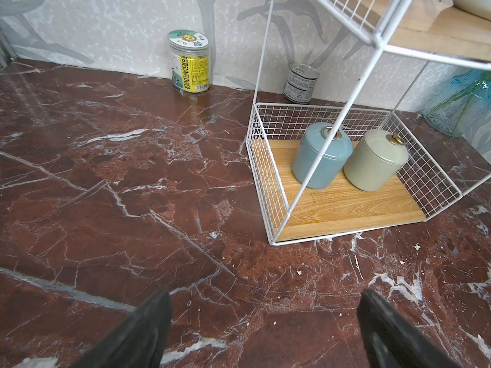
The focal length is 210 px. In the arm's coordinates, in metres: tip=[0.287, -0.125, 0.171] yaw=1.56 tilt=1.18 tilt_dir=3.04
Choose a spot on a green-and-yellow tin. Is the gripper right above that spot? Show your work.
Green-and-yellow tin: at (191, 61)
Where the gripper would land: (230, 339)
Gap right in the image ≈ -0.127 m
Gap up in the image ≈ 0.412 m
Image right, in the arm's axes = (cos(yaw), sin(yaw)) = (cos(1.56), sin(1.56)) = (0.011, 1.000)
Image up, in the arm's axes = (-sin(yaw), cos(yaw)) = (-1.000, 0.011)
Move = gap right × image right + gap up × image up = -0.127 × (0.011, 1.000) + 0.412 × (-1.000, 0.011) = (-0.413, -0.122) m
Goal = tip + move = (0.287, -0.125) + (-0.413, -0.122) = (-0.126, -0.247) m
Length of the move = √((-0.413)² + (-0.122)²) = 0.431 m
Lined up (within 0.02 m)? 0.431 ≥ 0.02, so no
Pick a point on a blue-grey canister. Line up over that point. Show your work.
Blue-grey canister: at (334, 158)
Where the gripper would land: (230, 339)
Gap right in the image ≈ 0.119 m
Gap up in the image ≈ 0.192 m
Image right, in the arm's axes = (cos(yaw), sin(yaw)) = (cos(1.56), sin(1.56)) = (0.011, 1.000)
Image up, in the arm's axes = (-sin(yaw), cos(yaw)) = (-1.000, 0.011)
Move = gap right × image right + gap up × image up = 0.119 × (0.011, 1.000) + 0.192 × (-1.000, 0.011) = (-0.191, 0.121) m
Goal = tip + move = (0.287, -0.125) + (-0.191, 0.121) = (0.096, -0.004) m
Length of the move = √((-0.191)² + 0.121²) = 0.226 m
Lined up already (within 0.02 m)? 0.226 ≥ 0.02, so no
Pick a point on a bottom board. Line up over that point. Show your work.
Bottom board: at (347, 206)
Where the gripper would land: (230, 339)
Gap right in the image ≈ 0.175 m
Gap up in the image ≈ 0.172 m
Image right, in the arm's axes = (cos(yaw), sin(yaw)) = (cos(1.56), sin(1.56)) = (0.011, 1.000)
Image up, in the arm's axes = (-sin(yaw), cos(yaw)) = (-1.000, 0.011)
Move = gap right × image right + gap up × image up = 0.175 × (0.011, 1.000) + 0.172 × (-1.000, 0.011) = (-0.170, 0.177) m
Goal = tip + move = (0.287, -0.125) + (-0.170, 0.177) = (0.117, 0.052) m
Length of the move = √((-0.170)² + 0.177²) = 0.245 m
Lined up already (within 0.02 m)? 0.245 ≥ 0.02, so no
